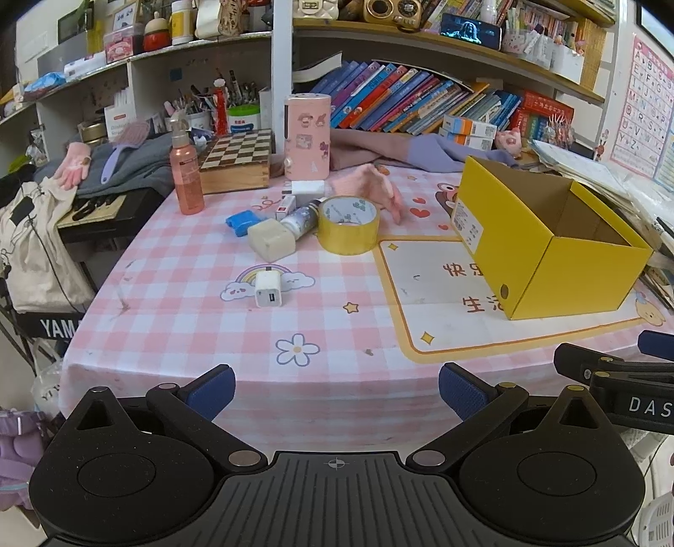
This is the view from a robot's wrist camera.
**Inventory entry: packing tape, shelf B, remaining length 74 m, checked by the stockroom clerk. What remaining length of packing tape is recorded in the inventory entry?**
The recorded remaining length of packing tape is 74 m.

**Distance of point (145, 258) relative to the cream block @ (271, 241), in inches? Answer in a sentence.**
Between the cream block @ (271, 241) and point (145, 258), the distance is 7.4 in.

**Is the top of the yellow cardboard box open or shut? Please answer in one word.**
Open

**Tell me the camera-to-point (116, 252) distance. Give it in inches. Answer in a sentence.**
Point (116, 252) is at a depth of 35.5 in.

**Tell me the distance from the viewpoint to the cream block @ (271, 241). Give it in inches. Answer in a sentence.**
The z-distance from the camera to the cream block @ (271, 241) is 14.4 in.

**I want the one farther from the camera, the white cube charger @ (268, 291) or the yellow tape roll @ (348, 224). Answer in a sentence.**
Comparing the yellow tape roll @ (348, 224) and the white cube charger @ (268, 291), the more distant object is the yellow tape roll.

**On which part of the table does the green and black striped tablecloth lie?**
The tablecloth is pink and white checked, and it covers the tabletop.

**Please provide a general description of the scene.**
A cloth-covered table holds an assortment of items, including a roll of tape, a pump bottle, a charger and a cardboard box. Behind it are shelves filled with books, stationery and other household items. A black gripper is visible in the foreground.

